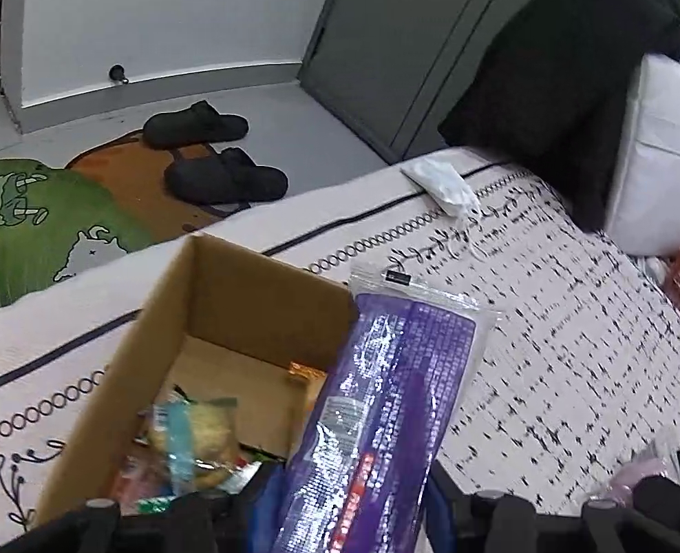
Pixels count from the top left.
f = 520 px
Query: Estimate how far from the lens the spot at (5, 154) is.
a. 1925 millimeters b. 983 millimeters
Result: b. 983 millimeters
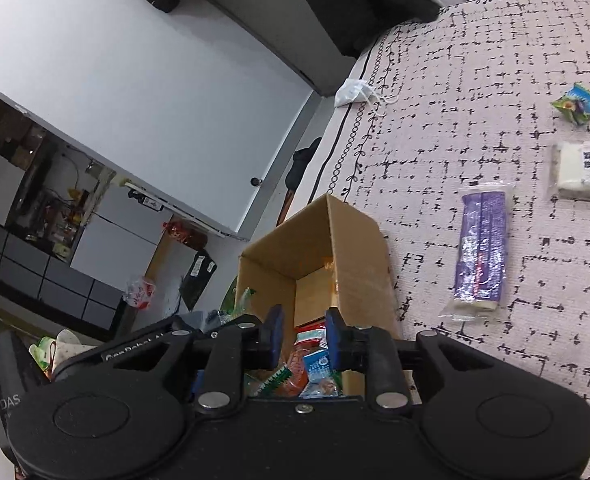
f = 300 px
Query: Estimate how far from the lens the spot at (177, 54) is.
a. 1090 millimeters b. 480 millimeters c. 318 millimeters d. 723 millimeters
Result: a. 1090 millimeters
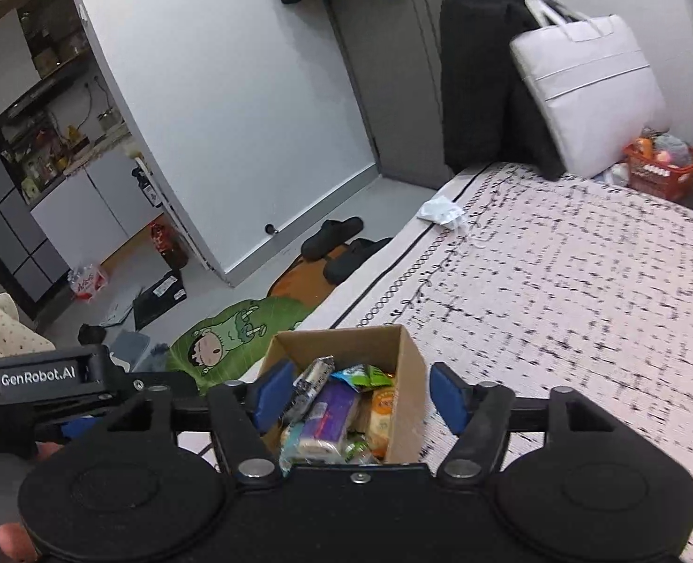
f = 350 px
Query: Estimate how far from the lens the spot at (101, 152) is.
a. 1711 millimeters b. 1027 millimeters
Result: a. 1711 millimeters
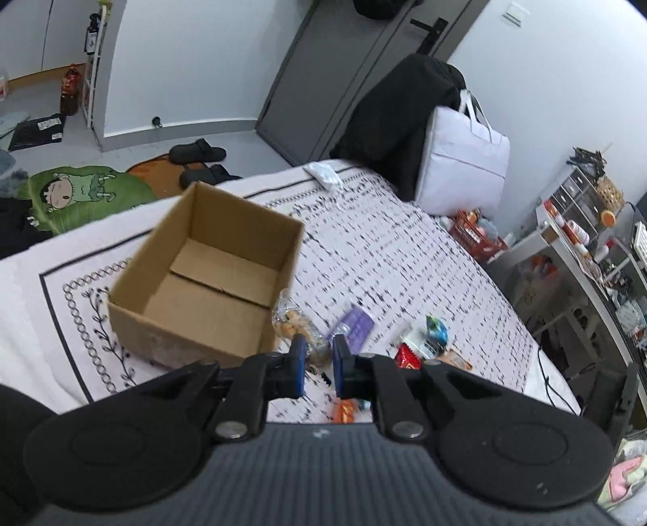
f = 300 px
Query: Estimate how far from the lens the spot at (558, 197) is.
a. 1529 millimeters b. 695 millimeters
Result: b. 695 millimeters
